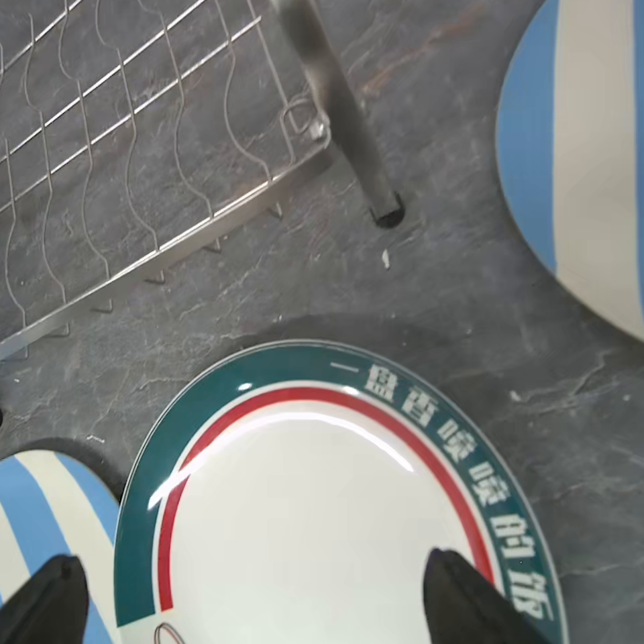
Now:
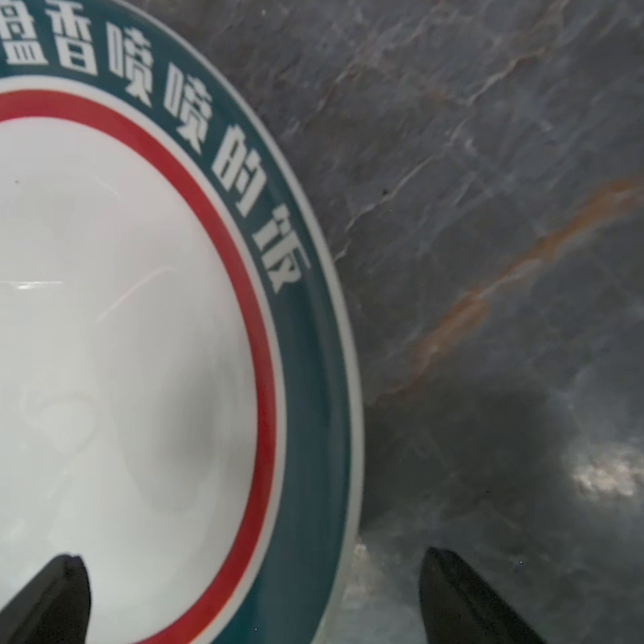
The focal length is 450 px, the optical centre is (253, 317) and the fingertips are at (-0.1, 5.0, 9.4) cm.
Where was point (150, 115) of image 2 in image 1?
[454, 466]
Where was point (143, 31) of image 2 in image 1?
[475, 438]
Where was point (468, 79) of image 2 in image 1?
out of view
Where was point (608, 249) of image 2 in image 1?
out of view
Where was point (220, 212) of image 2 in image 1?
[486, 541]
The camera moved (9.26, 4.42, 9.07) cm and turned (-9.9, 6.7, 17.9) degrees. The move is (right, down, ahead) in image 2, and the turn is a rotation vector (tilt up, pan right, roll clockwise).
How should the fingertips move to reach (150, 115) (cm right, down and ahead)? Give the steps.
In image 1: (454, 466)
Lens distortion: small
With the camera's turn undone = (454, 466) rotated by (9.9, -6.7, -17.9) degrees = (411, 325)
Parallax in x = 411 − 150 = 261 px
Pixels from centre = 411 − 253 = 158 px
Depth = (focal length × move right − pixels from centre × move ahead) ÷ parallax = (450 × 9.26 − 158 × 9.07) ÷ 261 = (4167 − 1433.06) ÷ 261 = 2733.94 ÷ 261 = 10.5 cm
Right of the camera ≈ -2.4 cm
Down from the camera ≈ -4.4 cm
Offset = (right, down, depth) − fingertips = (-2.4, -4.4, 10.5) − (-0.1, 5.0, 9.4) = (-2.3, -9.4, 1.1) cm
If I closed now, would that point be between the fingertips? no
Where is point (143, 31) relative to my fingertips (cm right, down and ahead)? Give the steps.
In image 1: (475, 438)
Lens distortion: small
With the camera's turn undone = (475, 438) rotated by (9.9, -6.7, -17.9) degrees = (423, 294)
Parallax in x = 423 − 143 = 280 px
Pixels from centre = 423 − 253 = 170 px
Depth = (focal length × move right − pixels from centre × move ahead) ÷ parallax = (450 × 9.26 − 170 × 9.07) ÷ 280 = (4167 − 1541.9) ÷ 280 = 2625.1 ÷ 280 = 9.4 cm
Right of the camera ≈ -2.3 cm
Down from the camera ≈ -5.6 cm
Offset = (right, down, depth) − fingertips = (-2.3, -5.6, 9.4) − (-0.1, 5.0, 9.4) = (-2.2, -10.6, 0.0) cm
If I closed now, would that point be between the fingertips? no
